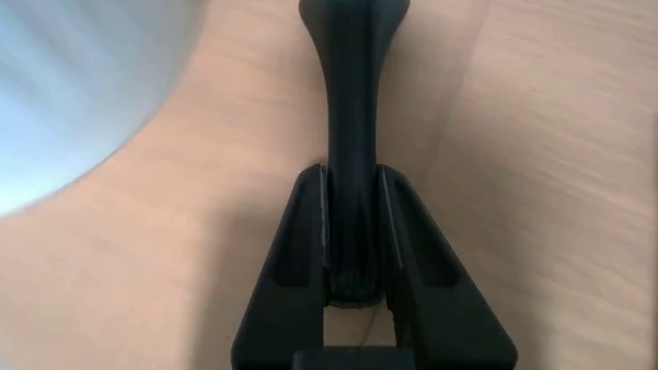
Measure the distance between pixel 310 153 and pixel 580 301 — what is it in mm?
108

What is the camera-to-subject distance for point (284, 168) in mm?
139

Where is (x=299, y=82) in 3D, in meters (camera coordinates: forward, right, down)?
(0.151, -0.013, -0.043)

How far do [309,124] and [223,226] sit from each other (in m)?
0.052

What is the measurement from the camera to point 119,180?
0.136 m

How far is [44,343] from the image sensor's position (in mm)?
116

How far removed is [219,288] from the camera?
0.397 ft

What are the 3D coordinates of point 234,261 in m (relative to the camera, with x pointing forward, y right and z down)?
(0.124, -0.033, 0.027)

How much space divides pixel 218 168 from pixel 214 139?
1.3cm

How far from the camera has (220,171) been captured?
13.8 centimetres

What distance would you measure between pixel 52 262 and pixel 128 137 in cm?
5.3

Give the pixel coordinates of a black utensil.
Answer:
(348, 90)

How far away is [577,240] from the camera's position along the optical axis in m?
0.130

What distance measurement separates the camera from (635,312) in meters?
0.120

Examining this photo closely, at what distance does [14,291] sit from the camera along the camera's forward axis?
0.120 metres
